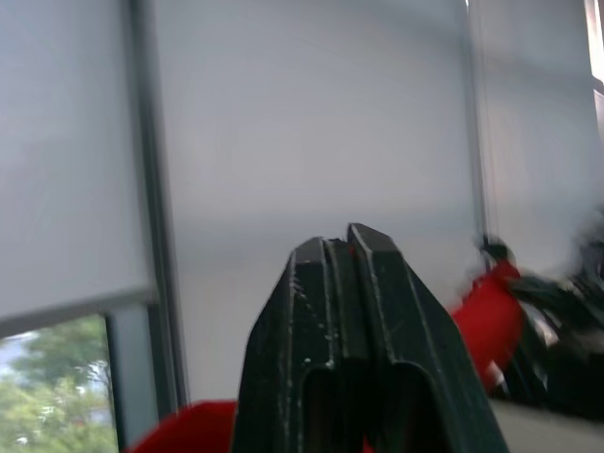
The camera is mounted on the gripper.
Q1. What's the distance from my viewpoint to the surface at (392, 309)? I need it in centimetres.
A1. 6.4

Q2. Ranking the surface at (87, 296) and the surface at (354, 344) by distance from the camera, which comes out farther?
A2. surface at (87, 296)

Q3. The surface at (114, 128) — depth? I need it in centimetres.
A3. 70.5

